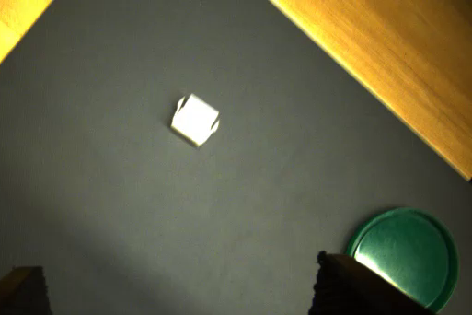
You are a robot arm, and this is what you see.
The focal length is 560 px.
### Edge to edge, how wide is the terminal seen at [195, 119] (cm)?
~2.6 cm

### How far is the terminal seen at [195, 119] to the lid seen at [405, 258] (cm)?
~15.3 cm

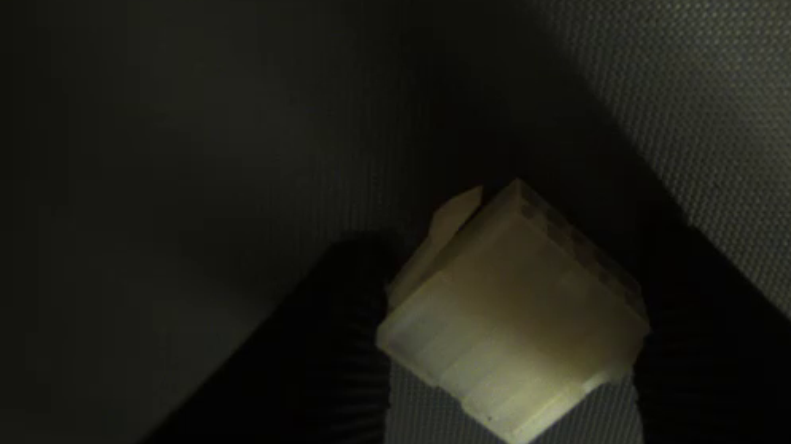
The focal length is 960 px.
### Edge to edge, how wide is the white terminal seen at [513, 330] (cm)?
~2.8 cm

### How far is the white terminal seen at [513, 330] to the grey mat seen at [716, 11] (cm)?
~4.6 cm

